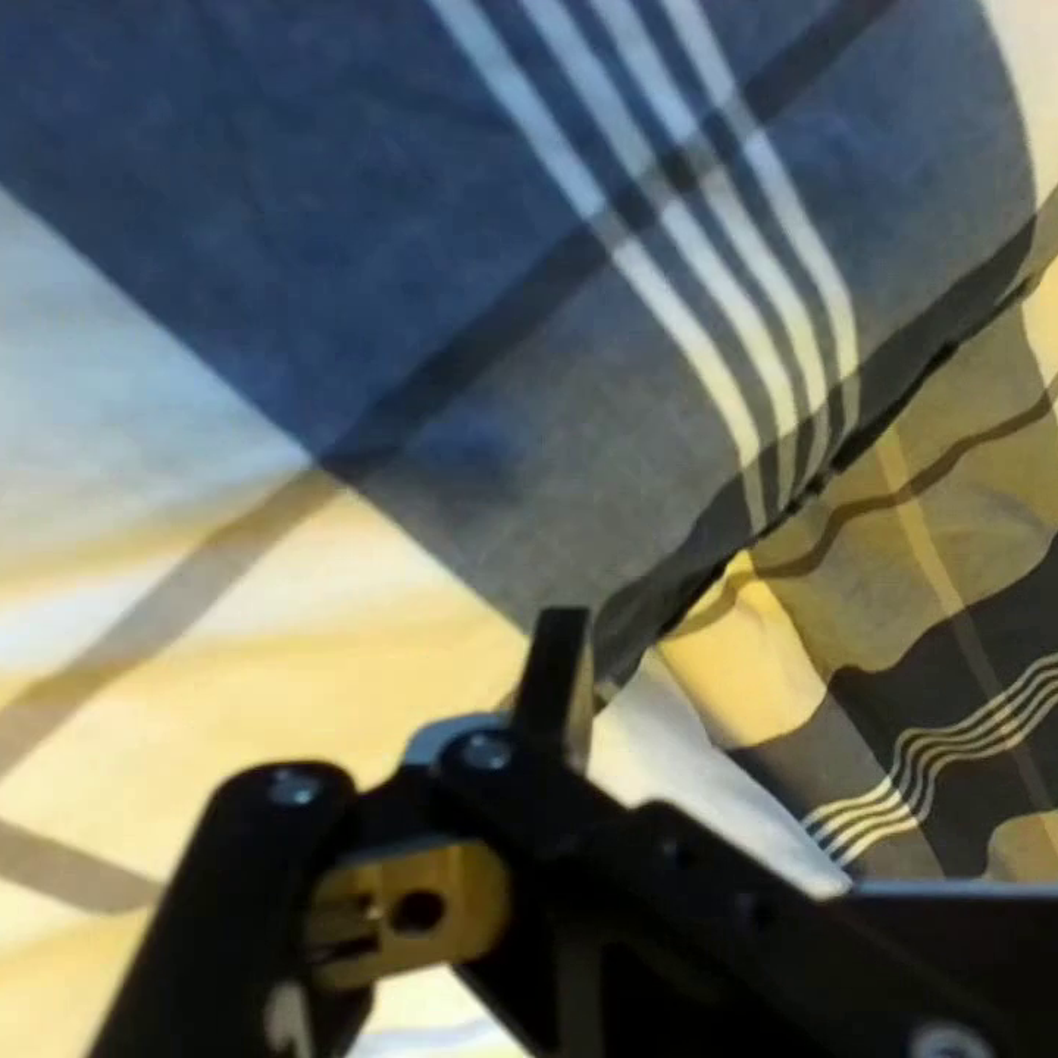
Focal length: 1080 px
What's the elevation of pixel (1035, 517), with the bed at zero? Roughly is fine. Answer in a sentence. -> It's 0 millimetres up.
